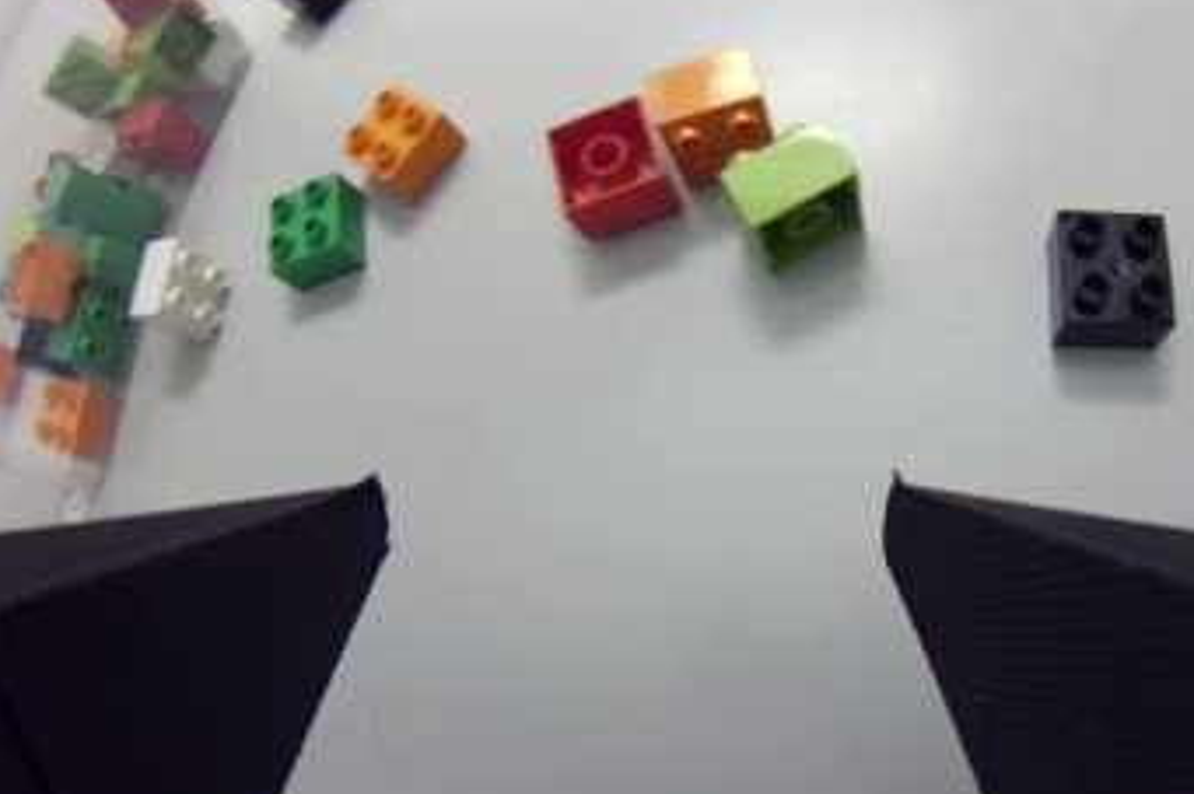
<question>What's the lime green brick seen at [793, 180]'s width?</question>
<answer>3.2 cm</answer>
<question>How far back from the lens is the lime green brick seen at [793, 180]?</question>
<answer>19.7 cm</answer>
